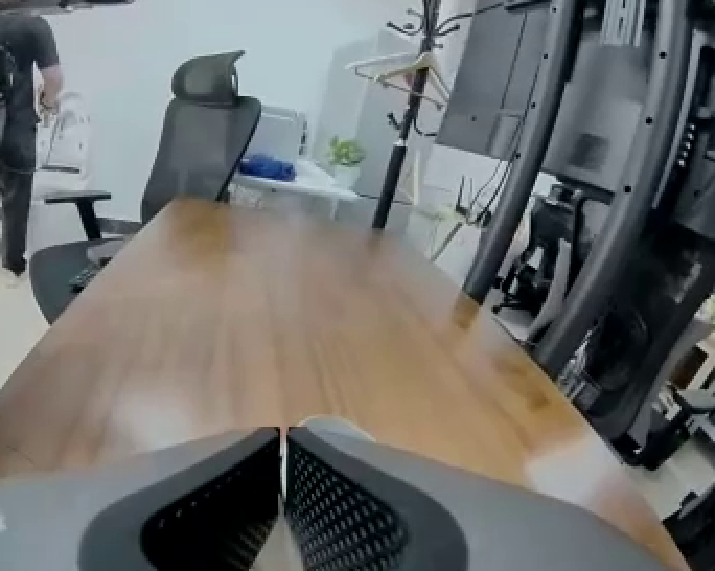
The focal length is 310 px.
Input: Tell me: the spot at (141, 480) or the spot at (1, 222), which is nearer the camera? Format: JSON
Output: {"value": "spot at (141, 480)"}
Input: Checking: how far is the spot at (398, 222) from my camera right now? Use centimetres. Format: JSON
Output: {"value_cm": 179.9}
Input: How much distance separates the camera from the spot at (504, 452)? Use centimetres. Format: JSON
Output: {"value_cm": 26.0}
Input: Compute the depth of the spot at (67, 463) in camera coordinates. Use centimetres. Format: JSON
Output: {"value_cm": 12.4}
